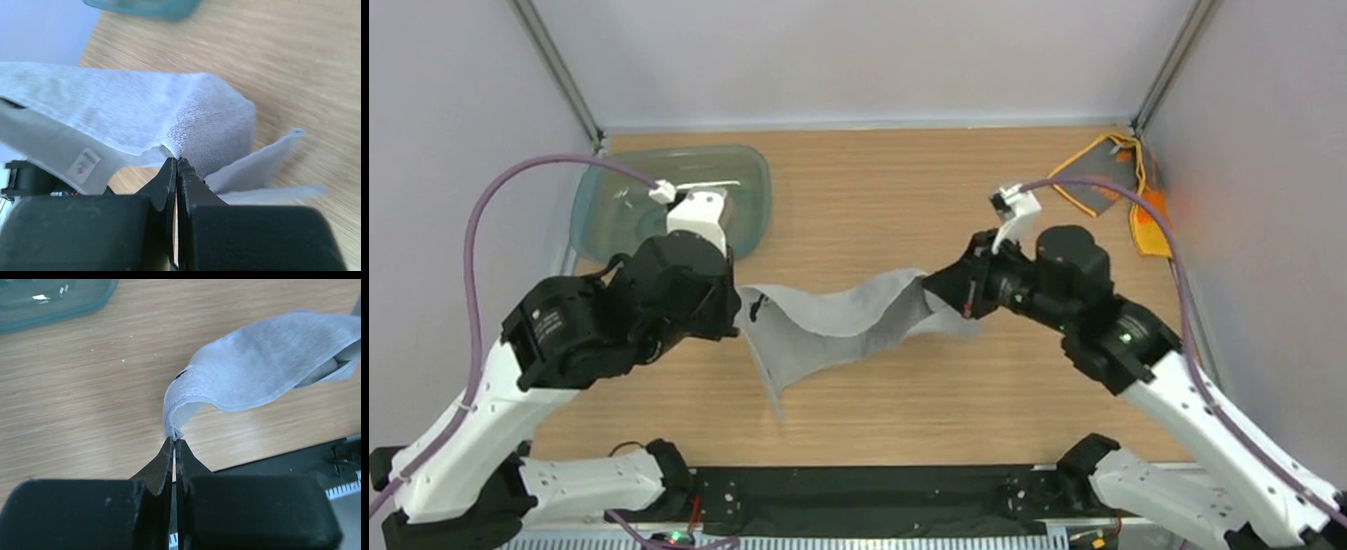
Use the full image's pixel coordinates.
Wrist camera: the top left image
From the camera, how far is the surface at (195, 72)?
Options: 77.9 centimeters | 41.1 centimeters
41.1 centimeters
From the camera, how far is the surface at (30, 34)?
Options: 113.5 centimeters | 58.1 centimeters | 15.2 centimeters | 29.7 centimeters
58.1 centimeters
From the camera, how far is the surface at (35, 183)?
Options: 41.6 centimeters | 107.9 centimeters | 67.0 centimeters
41.6 centimeters
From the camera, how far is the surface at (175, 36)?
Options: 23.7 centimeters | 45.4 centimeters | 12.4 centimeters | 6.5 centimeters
45.4 centimeters
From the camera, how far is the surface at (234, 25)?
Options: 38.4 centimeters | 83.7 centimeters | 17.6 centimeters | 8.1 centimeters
38.4 centimeters
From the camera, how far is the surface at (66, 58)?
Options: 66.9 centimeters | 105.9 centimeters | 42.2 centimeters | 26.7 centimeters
66.9 centimeters
